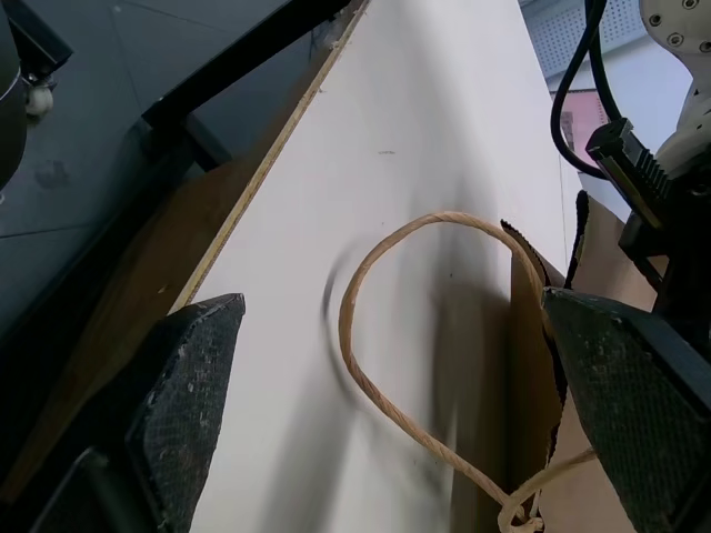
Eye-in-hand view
(1) I want to know how far the surface at (200, 270) is from the camera. (Unit: cm)
Solution: 10.8
(2) Is the surface at (488, 339) nearer to the camera than the surface at (183, 160), or the other way round?
Solution: surface at (488, 339)
(3) What distance is the surface at (351, 48) from the camera at (cm)?
Solution: 19.1
